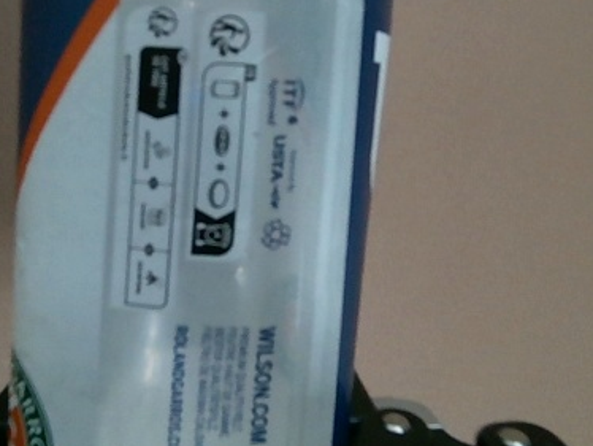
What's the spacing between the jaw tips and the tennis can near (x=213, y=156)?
Around 9.0 cm, I'd say.
